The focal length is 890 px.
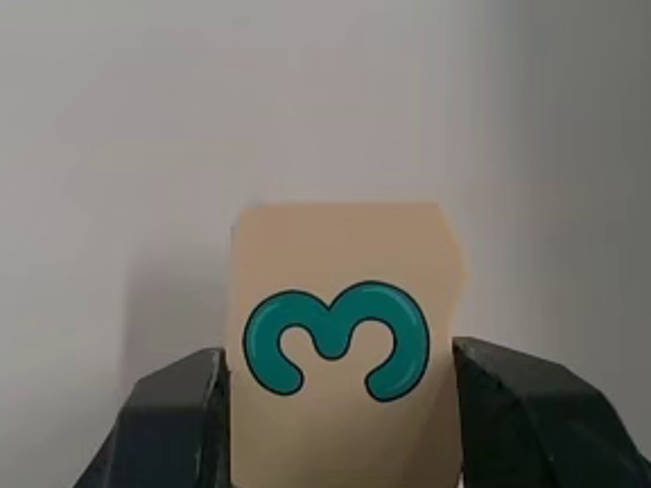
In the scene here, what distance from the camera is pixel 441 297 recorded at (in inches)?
3.91

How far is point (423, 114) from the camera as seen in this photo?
0.144 meters

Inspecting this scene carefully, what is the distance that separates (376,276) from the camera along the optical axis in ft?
0.328

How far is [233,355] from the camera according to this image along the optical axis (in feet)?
0.317

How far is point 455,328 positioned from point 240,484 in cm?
4.6

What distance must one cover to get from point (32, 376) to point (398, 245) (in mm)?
55

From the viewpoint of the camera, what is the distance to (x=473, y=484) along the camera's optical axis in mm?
92

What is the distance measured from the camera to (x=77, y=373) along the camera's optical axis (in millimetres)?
120

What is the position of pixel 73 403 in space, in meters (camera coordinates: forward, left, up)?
(0.118, 0.034, -0.022)

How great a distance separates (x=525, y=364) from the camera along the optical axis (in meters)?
0.090

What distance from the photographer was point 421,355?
9.7cm

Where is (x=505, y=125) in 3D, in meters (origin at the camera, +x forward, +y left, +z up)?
(0.144, -0.028, 0.019)

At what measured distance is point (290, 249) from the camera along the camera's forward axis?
0.332 feet

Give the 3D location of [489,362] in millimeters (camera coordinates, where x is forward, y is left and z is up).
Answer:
(91, -16, -12)
